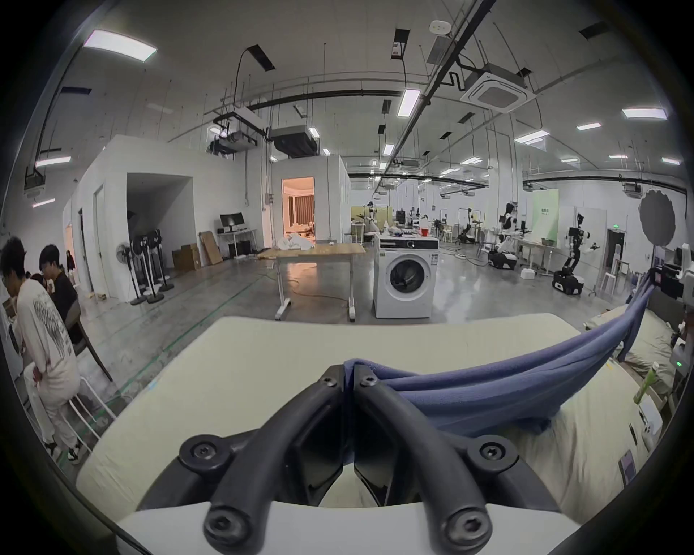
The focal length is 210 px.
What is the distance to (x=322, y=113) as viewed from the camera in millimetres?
6108

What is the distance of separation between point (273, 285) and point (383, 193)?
5.985 meters

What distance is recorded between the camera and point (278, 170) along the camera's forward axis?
6.054 metres

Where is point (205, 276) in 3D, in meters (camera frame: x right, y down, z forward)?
(-2.982, -0.032, 3.654)

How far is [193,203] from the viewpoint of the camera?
3.852 metres

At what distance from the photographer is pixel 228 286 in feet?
10.089

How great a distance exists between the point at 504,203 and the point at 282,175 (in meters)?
7.449

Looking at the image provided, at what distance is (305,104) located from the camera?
5.328 m

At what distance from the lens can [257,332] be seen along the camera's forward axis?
83.0cm

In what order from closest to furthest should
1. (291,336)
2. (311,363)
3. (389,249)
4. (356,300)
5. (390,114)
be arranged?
1. (311,363)
2. (291,336)
3. (389,249)
4. (356,300)
5. (390,114)

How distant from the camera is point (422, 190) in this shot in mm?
7120

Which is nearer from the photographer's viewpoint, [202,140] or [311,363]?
[311,363]

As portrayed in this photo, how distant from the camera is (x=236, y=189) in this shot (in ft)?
17.836

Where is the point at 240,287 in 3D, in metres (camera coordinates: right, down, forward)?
(-1.720, 0.155, 2.997)

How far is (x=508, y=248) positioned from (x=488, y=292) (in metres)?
2.286

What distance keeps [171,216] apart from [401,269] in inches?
226.84

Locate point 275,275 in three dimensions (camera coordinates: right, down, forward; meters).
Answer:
(-1.339, -0.048, 3.663)

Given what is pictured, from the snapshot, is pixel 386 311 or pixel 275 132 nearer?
pixel 386 311

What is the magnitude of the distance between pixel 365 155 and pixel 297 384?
926.8 centimetres

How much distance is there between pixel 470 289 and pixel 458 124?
7.703 m

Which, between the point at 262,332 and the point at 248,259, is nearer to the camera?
the point at 262,332

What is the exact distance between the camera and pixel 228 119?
3.666 m

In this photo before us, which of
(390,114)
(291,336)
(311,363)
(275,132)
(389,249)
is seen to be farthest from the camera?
(390,114)
